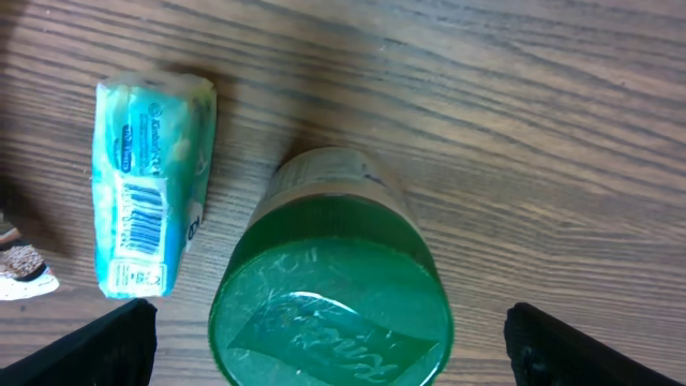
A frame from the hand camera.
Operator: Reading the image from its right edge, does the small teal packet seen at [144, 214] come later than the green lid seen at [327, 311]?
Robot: yes
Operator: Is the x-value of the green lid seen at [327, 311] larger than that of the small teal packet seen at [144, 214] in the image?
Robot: yes
